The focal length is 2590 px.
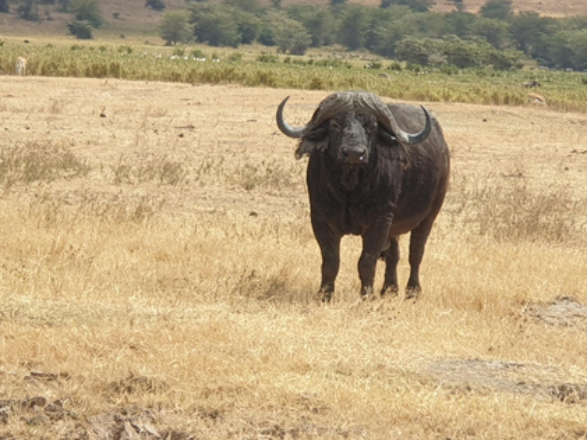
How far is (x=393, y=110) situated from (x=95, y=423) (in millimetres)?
9737

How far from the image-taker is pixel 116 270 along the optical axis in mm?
21852

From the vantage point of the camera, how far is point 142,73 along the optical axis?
250 feet

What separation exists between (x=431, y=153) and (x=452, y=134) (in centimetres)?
2968

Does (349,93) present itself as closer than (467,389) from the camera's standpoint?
No

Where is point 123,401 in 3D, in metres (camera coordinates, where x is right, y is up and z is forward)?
(-0.95, -1.02, 14.51)

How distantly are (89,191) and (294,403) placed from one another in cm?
1819

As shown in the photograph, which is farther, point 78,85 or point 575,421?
point 78,85

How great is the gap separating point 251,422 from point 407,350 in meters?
3.90

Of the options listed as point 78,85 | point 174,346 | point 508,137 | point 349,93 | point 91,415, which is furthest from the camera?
point 78,85

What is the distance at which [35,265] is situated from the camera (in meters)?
21.8

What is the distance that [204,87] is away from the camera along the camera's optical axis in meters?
68.9

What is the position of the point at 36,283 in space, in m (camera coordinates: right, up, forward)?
(-2.01, -0.50, 20.31)

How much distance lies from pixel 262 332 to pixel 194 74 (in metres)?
59.5

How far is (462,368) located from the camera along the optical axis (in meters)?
17.1

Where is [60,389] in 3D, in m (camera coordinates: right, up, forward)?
(-1.34, -0.97, 14.87)

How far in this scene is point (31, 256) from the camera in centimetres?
2245

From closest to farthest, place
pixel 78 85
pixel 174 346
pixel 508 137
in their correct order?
1. pixel 174 346
2. pixel 508 137
3. pixel 78 85

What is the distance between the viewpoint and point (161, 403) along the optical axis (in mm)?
14553

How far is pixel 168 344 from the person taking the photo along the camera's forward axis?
1695 centimetres

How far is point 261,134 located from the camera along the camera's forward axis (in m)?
47.9

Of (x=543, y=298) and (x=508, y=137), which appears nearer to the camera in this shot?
(x=543, y=298)

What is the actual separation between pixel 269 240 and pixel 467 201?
1000 cm
